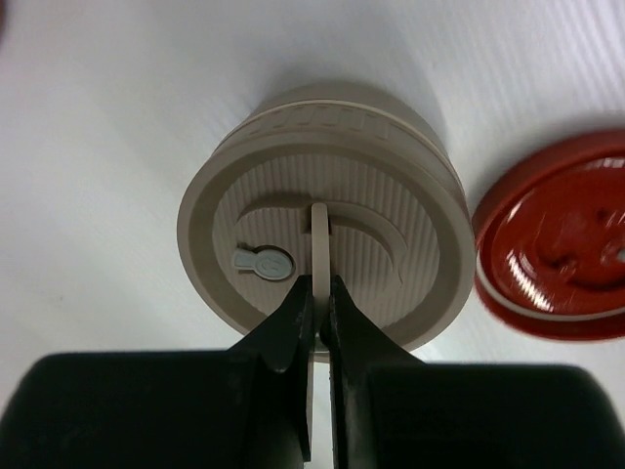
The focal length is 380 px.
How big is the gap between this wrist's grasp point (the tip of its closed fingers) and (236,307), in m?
0.039

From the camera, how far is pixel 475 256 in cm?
13.3

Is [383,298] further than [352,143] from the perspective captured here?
Yes

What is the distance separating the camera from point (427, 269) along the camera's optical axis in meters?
0.144

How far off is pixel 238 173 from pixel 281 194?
0.054 ft

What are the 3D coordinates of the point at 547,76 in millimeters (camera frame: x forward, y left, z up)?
(152, -92, 64)

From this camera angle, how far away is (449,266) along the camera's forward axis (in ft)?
0.455

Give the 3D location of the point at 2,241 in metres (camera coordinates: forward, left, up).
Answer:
(0.260, 0.217, -0.005)

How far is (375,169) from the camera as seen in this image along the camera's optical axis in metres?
0.123

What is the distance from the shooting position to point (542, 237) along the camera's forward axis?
18.7 cm

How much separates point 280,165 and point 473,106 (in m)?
0.092

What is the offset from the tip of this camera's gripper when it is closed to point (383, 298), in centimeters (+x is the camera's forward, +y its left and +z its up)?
(0.5, -2.6, -0.6)

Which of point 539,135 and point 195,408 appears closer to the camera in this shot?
point 195,408

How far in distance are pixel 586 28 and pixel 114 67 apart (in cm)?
19.8

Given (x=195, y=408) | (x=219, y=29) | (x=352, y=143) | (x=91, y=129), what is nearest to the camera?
(x=195, y=408)

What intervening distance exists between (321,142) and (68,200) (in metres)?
0.188

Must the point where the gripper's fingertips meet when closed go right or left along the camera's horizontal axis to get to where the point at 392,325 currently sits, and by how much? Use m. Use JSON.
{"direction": "right", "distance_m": 0.031}

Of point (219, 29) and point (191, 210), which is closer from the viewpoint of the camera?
point (191, 210)

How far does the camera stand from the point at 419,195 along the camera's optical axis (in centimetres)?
12.5

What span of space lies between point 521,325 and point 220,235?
17.3 centimetres

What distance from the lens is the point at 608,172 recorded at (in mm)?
162

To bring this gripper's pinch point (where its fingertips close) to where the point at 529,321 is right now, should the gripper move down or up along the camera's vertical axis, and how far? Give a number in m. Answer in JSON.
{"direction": "down", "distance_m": 0.030}

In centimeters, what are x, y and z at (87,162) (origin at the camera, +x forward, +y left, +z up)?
(21.1, 12.8, 4.0)

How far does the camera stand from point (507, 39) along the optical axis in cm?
14.6

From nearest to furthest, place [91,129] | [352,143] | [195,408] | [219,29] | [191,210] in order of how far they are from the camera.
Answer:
[195,408]
[352,143]
[191,210]
[219,29]
[91,129]

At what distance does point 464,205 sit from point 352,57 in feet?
0.259

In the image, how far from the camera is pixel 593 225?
18.0 cm
